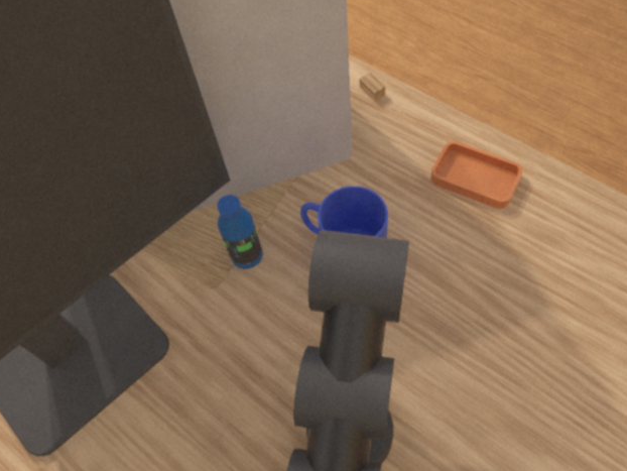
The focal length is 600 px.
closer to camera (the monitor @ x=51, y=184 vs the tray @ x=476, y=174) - The monitor.
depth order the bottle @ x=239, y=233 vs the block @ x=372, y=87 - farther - The block.
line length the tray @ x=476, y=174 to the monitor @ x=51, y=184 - 60.0 centimeters.
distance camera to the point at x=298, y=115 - 83.4 centimeters.
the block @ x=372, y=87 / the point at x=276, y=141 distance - 23.5 centimeters.
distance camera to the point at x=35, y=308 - 68.8 centimeters.
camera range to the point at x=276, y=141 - 86.1 centimeters.
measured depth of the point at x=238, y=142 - 83.6 centimeters.
